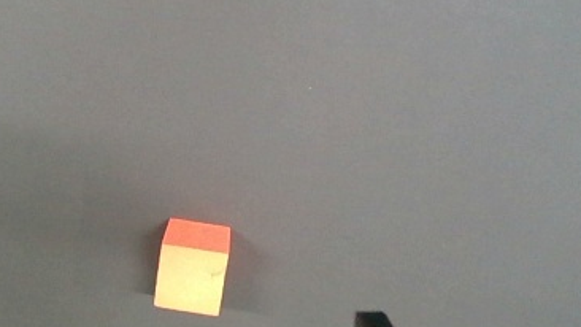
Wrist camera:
* **grip width for the orange block (cm):** 6
* **distance from camera to the orange block (cm):** 54
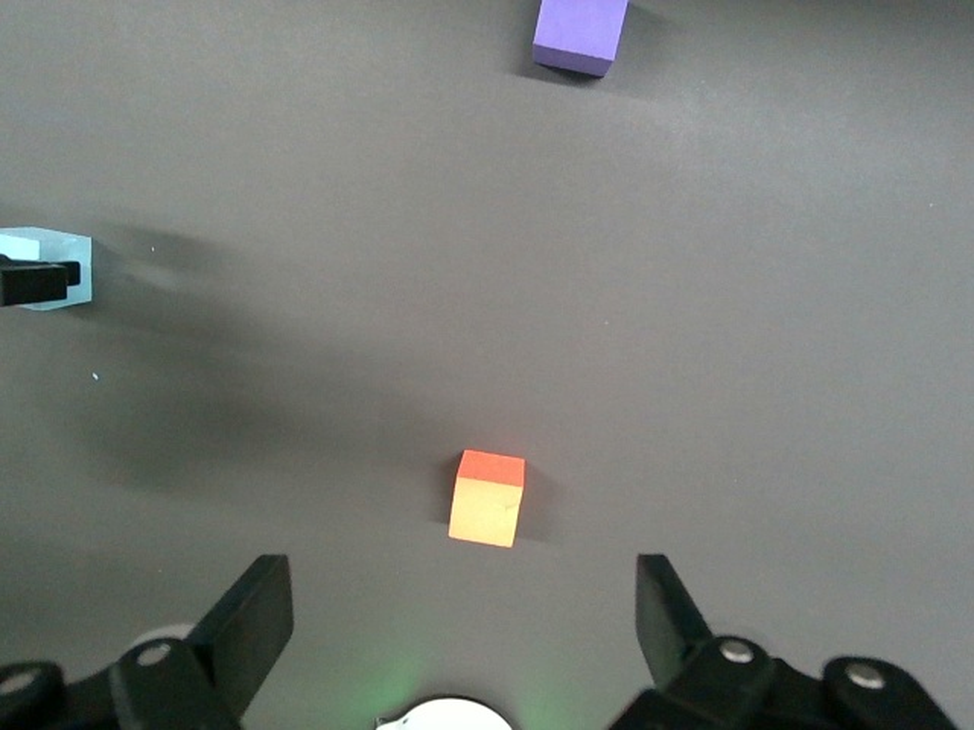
* **distance from camera to the purple block at pixel (576, 37) (cm):** 42
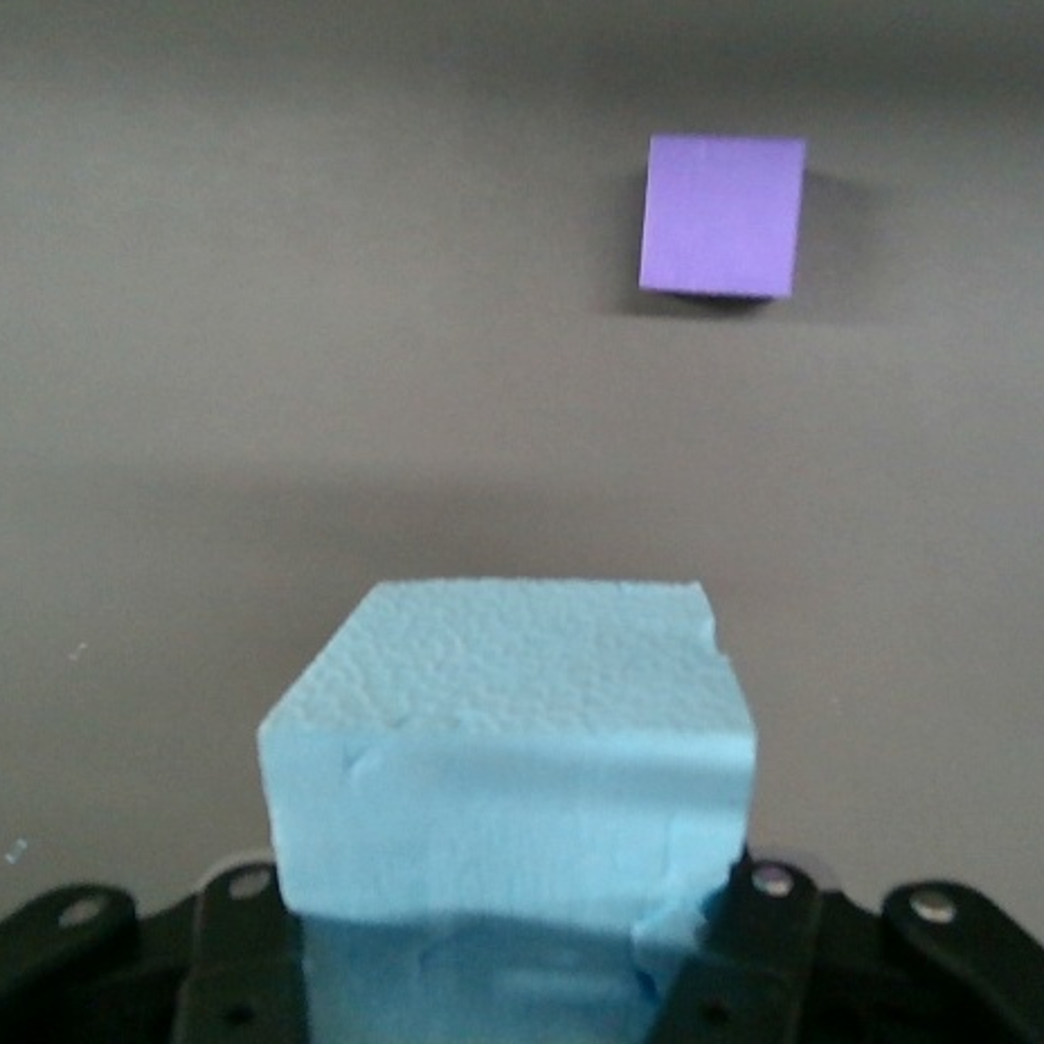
* **distance from camera to the purple block (cm):** 34
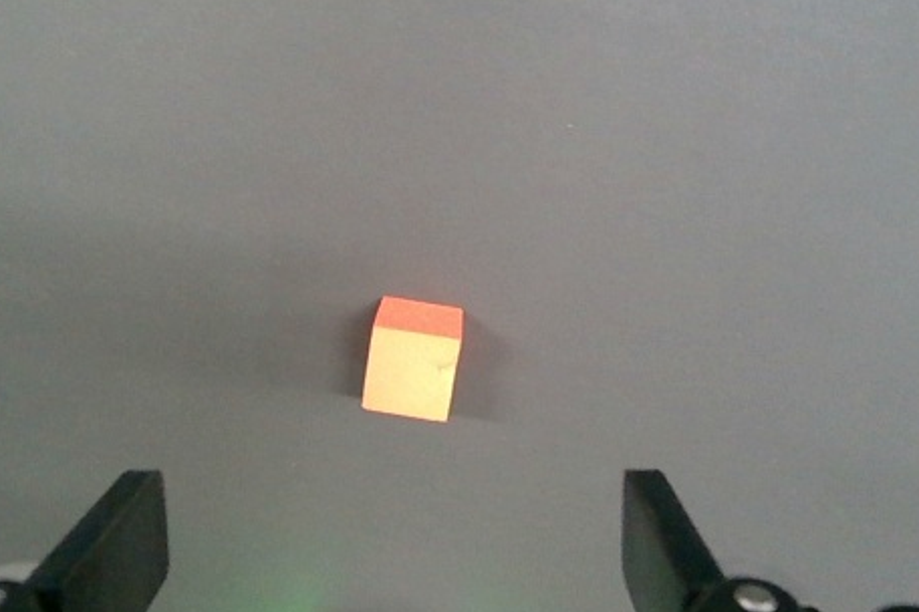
* **distance from camera to the orange block (cm):** 52
